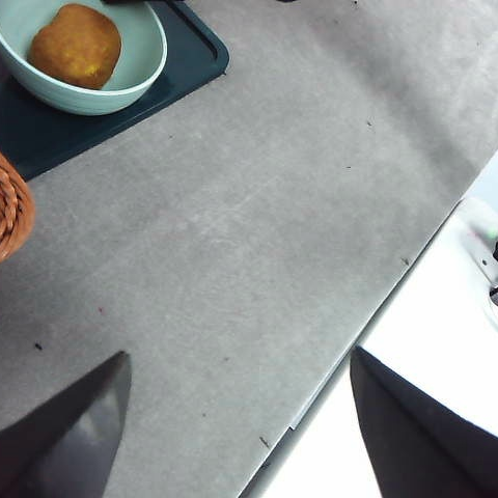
The along-axis distance from the fingertips to the bowl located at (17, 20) works out to 27.9 cm.
To center on the bowl, the arm must translate left.
Viewed through the wrist-mounted camera, the bowl is displaced vertically from the gripper's boresight by 10.7 cm up.
